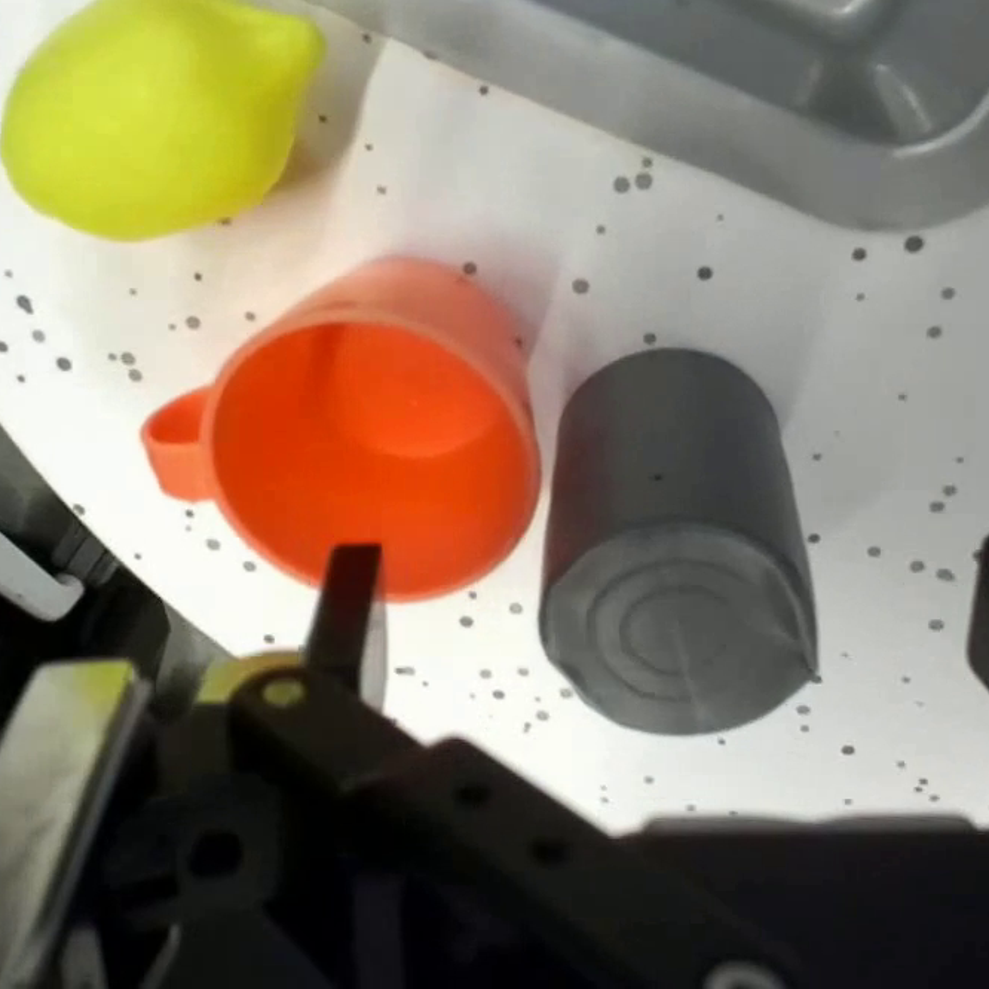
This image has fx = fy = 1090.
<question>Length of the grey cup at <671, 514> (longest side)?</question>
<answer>0.071 meters.</answer>
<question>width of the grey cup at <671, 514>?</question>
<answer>0.040 meters.</answer>
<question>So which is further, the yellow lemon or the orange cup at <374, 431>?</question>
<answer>The orange cup.</answer>
